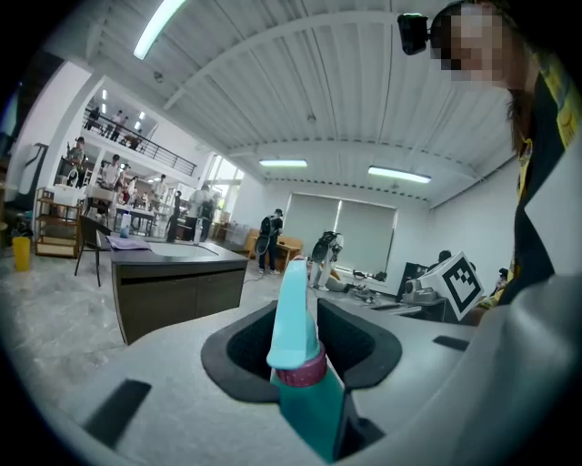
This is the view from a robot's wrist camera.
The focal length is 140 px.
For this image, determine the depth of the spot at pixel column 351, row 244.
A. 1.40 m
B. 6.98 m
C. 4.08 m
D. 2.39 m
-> C
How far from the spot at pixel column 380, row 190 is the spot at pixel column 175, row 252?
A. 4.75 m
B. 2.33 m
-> A
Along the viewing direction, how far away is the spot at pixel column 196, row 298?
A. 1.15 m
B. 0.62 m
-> B
